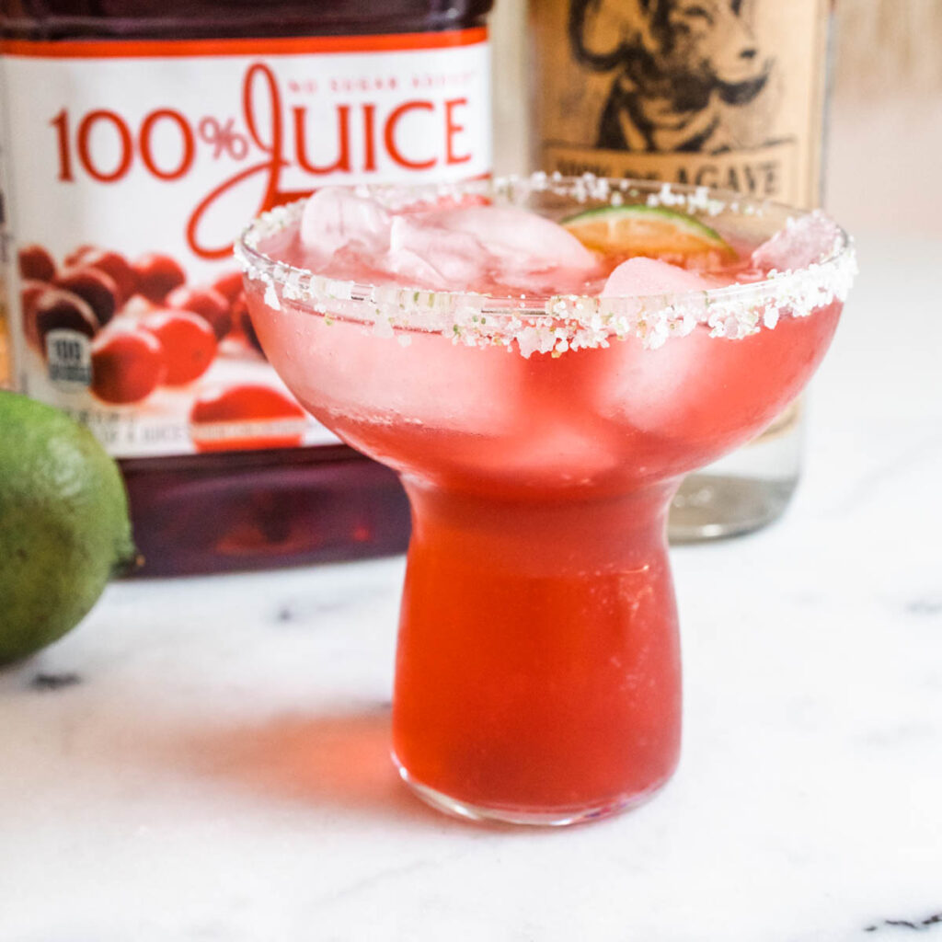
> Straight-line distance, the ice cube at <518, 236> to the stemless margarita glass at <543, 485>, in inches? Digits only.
2.1
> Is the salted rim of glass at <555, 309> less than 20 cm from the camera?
no
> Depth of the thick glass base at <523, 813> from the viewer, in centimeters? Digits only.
43.6
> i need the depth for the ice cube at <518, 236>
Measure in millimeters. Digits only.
436
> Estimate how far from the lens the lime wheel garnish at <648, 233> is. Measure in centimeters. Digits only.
45.3
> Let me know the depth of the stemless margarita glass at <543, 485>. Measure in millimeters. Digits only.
414
